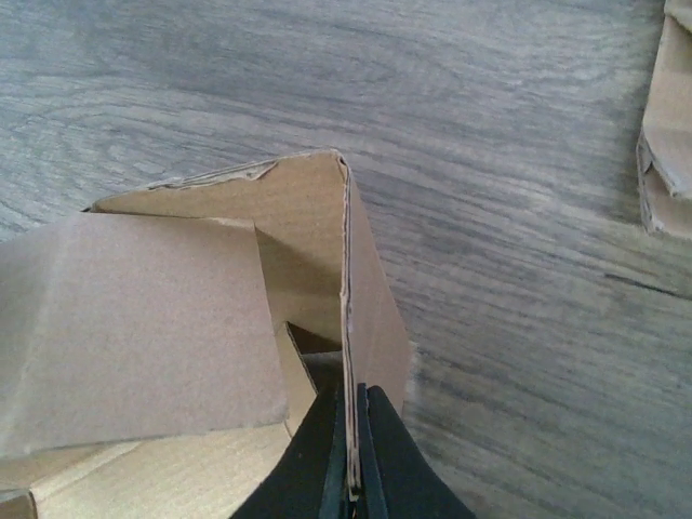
Query: Not the pixel distance, the real one: how far is the point at (81, 277) from the point at (471, 130), in centimetres? Reply in plain English.
Result: Straight-line distance, the point at (81, 277) to the point at (471, 130): 18 centimetres.
Query: Not the pixel distance, the real one: how far is the point at (51, 377) from the point at (548, 476), in centimetres? Reply in plain English.
Result: Straight-line distance, the point at (51, 377) to the point at (548, 476): 15 centimetres.
Query: Not the pixel distance, the real one: how far is the point at (576, 123) from the point at (263, 256), in centimetres? Reply in plain English.
Result: Straight-line distance, the point at (576, 123) to the point at (263, 256): 16 centimetres.
Query: 4.6 centimetres — is the point at (263, 256) closer than that to the camera? (Y/N)
Result: N.
